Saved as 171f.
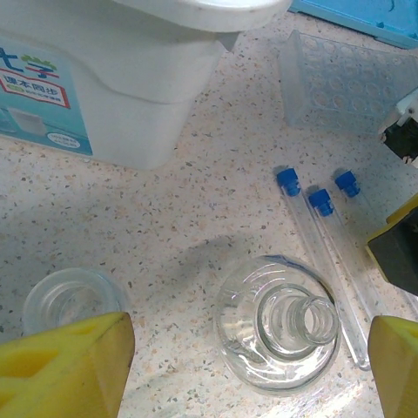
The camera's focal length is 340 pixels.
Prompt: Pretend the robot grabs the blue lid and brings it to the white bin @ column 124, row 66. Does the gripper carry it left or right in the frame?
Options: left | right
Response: left

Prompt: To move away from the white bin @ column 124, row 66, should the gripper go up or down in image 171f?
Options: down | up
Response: down

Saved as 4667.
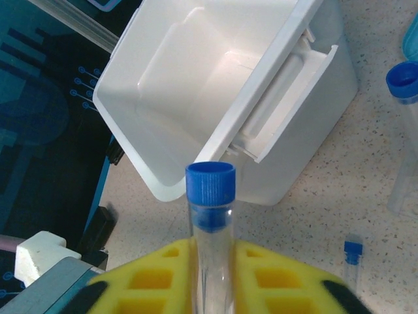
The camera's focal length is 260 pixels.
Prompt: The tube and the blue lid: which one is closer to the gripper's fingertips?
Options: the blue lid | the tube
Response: the tube

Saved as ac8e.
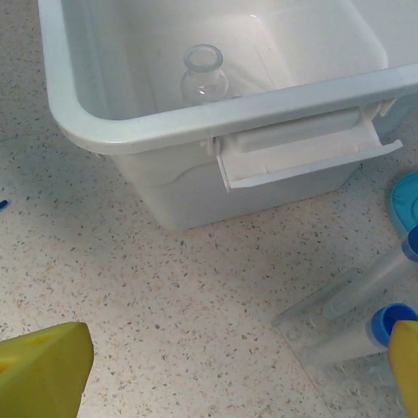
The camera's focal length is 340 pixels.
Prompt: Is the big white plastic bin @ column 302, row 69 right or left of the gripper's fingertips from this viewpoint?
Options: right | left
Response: right

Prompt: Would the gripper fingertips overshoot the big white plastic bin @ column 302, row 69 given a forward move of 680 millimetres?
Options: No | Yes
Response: Yes

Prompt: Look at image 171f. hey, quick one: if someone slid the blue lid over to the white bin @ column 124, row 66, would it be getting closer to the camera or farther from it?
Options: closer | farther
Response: closer

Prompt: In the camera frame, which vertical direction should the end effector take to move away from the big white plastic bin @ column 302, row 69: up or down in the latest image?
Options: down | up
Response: down

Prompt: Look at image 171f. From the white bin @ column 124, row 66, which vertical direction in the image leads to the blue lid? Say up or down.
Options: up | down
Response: down

